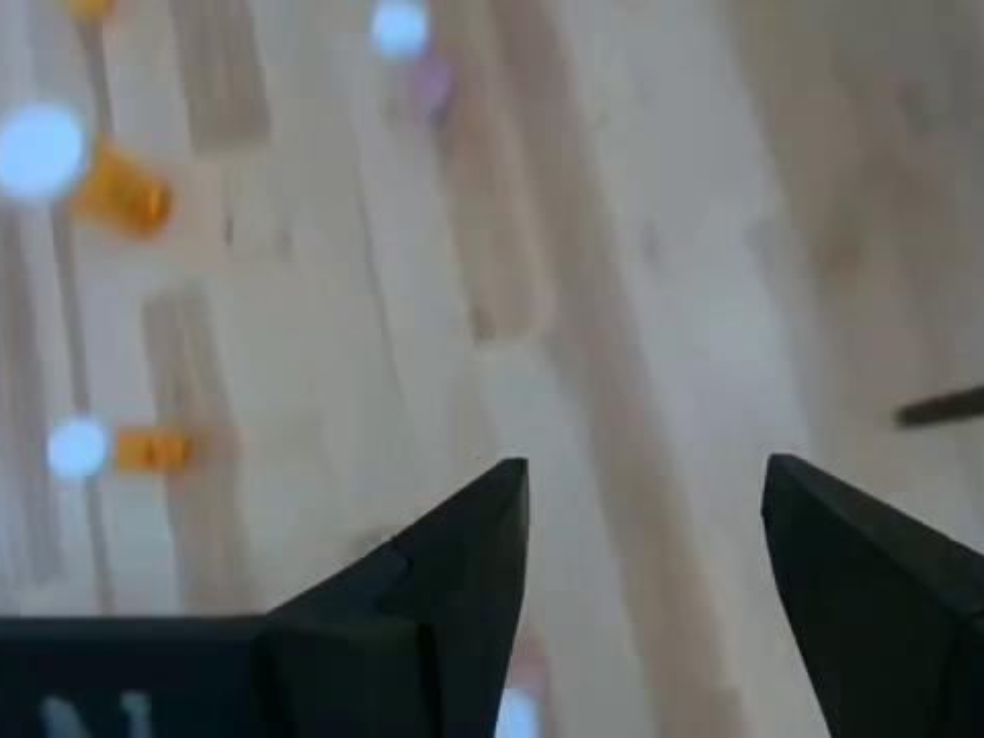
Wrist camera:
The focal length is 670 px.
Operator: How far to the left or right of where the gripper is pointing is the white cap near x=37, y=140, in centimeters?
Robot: 26.6 centimeters to the left.
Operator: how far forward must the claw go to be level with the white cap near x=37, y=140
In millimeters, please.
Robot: 227 millimeters.
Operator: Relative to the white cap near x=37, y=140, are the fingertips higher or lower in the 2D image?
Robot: Lower.
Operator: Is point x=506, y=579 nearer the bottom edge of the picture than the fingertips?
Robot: Yes.
